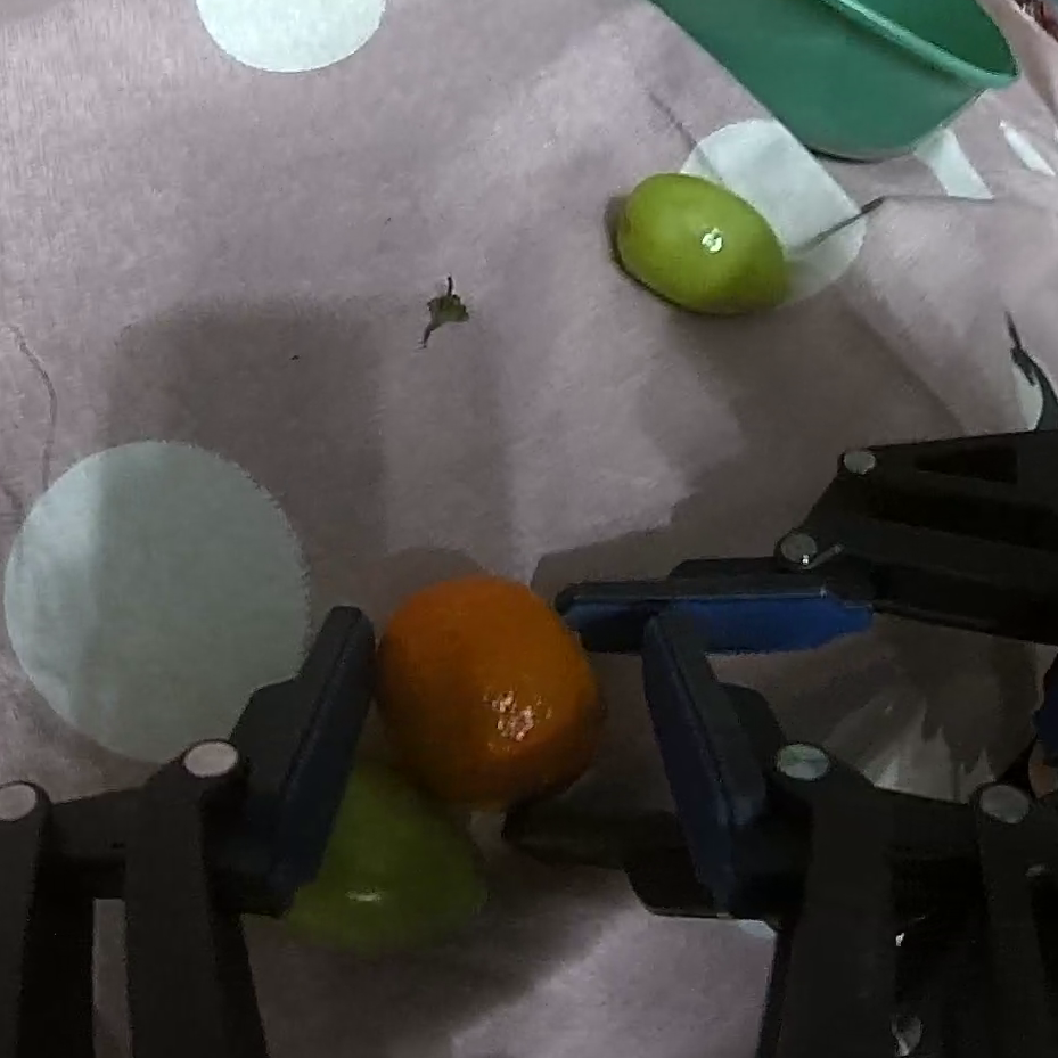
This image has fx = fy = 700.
1. Which side of the orange at x=490, y=696 is the green fruit at x=686, y=234 on, right or left?
right
2. If someone at the camera is told to take the rightmost of the two, which do they pick, the orange at x=490, y=696 or the green fruit at x=686, y=234?
the green fruit
3. If only the left half of the picture were blacked out, would the pink spotted cloth at x=27, y=378 be mostly blacked out too?
yes
4. Consider two claims. First: the green fruit at x=686, y=234 is farther from the lens than the orange at x=490, y=696. Second: the orange at x=490, y=696 is farther from the lens than the green fruit at x=686, y=234. Which one is wrong, the second claim or the first claim?
the second claim
5. Sweeping upward from the bottom border of the picture, would the green fruit at x=686, y=234 be reached before the orange at x=490, y=696?
no
6. With y measured upward from the image's bottom edge, is the y of the green fruit at x=686, y=234 greater than the y of the orange at x=490, y=696?
yes
